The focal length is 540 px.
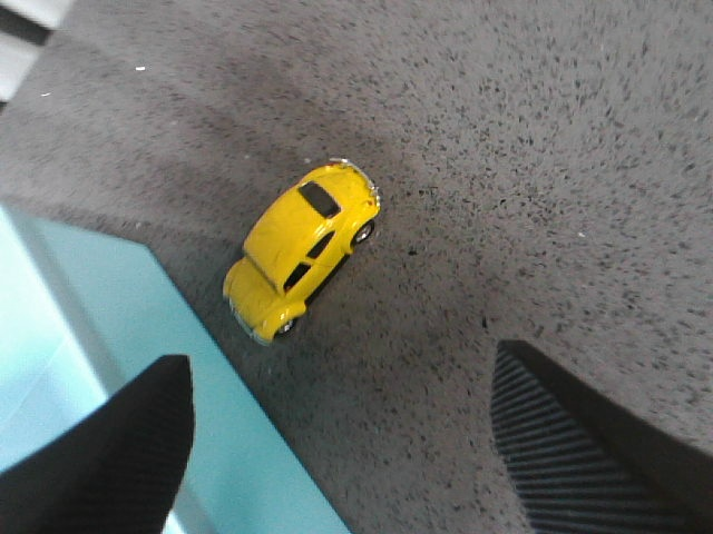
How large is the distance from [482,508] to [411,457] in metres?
0.04

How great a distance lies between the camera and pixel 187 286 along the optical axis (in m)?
0.35

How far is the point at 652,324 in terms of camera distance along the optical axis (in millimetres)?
237

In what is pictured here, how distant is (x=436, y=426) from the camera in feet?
0.90

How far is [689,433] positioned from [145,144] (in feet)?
1.18

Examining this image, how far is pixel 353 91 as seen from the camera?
0.32 m

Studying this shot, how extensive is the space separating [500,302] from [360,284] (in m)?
0.08

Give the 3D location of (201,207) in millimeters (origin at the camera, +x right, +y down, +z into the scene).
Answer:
(-102, -23, 358)

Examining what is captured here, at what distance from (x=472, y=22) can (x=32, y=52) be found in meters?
0.38

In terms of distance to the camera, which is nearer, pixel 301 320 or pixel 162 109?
pixel 301 320

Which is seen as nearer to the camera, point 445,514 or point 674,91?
point 674,91

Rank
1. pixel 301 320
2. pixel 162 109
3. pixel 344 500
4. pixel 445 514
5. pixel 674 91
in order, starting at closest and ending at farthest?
1. pixel 674 91
2. pixel 445 514
3. pixel 344 500
4. pixel 301 320
5. pixel 162 109

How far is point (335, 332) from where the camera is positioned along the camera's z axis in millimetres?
304

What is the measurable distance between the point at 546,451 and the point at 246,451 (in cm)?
20.7

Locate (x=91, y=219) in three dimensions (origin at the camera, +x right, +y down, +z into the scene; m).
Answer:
(-0.193, -0.017, 0.401)

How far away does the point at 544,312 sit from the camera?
257 mm

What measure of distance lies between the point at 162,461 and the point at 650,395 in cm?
21.3

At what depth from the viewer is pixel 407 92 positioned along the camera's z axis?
30.1cm

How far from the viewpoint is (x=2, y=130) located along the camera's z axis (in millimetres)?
465

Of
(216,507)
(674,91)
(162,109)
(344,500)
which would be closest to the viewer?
(216,507)

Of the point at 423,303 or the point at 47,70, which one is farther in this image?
the point at 47,70

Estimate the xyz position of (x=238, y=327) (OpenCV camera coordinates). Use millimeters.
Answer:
(-72, 52, 334)

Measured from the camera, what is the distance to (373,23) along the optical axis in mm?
316
